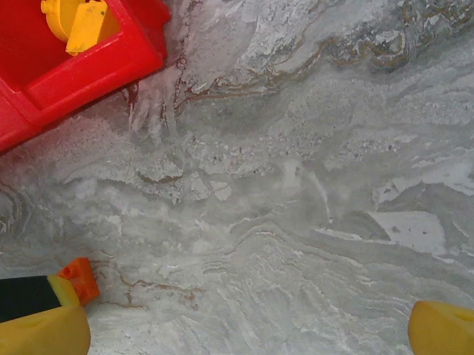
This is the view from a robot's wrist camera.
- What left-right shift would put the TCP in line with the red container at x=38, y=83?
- left by 0.147 m
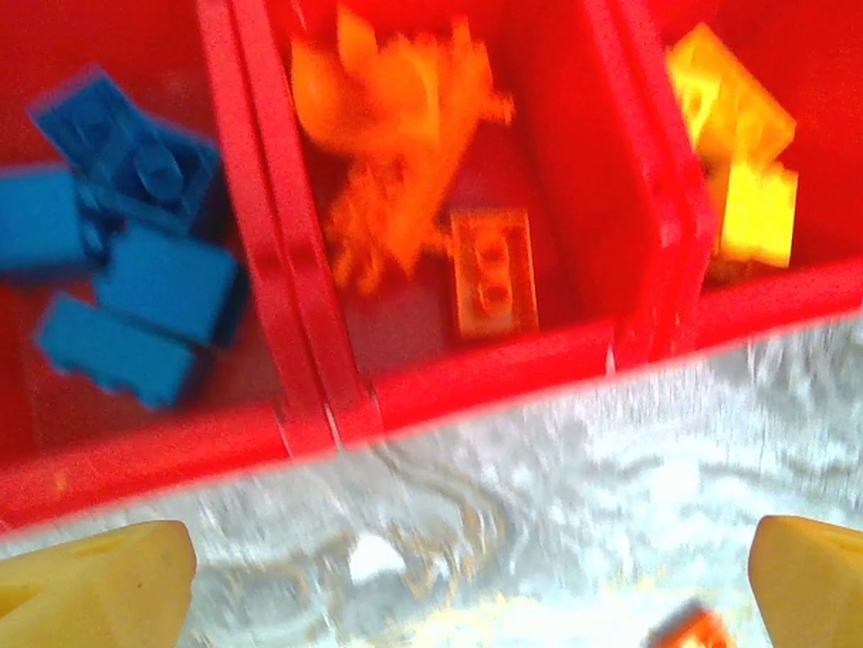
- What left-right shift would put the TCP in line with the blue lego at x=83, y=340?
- left by 0.130 m
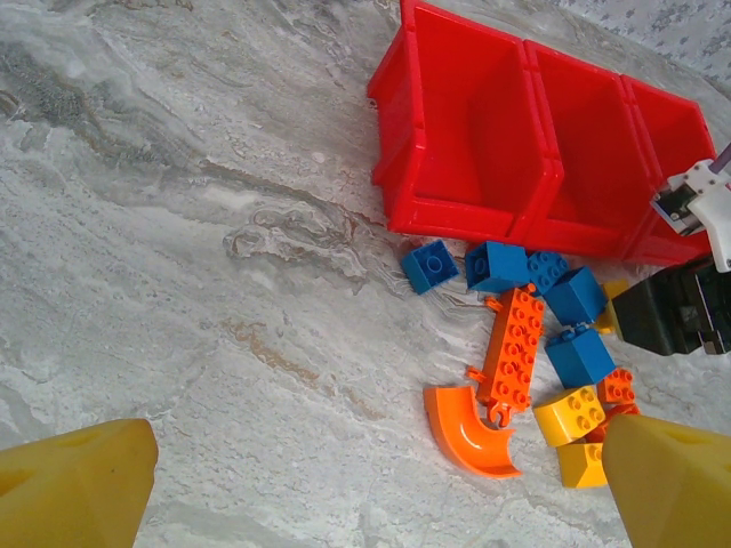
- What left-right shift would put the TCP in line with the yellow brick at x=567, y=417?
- right by 0.149 m
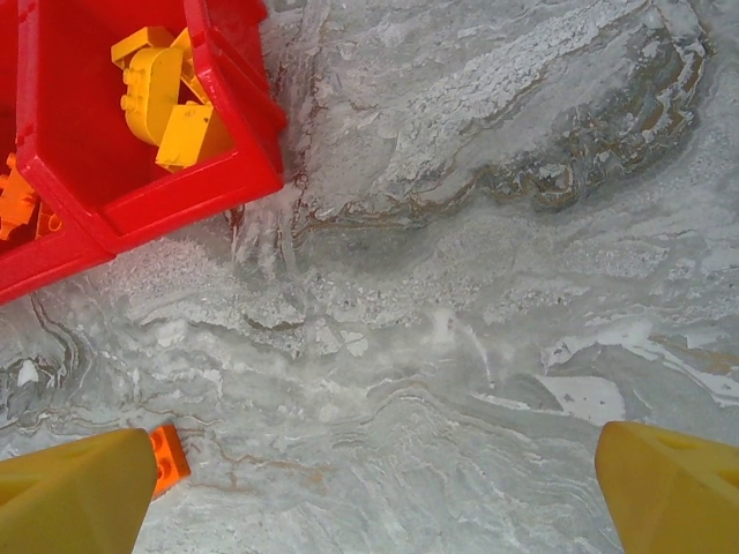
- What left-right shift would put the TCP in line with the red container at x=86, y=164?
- left by 0.166 m
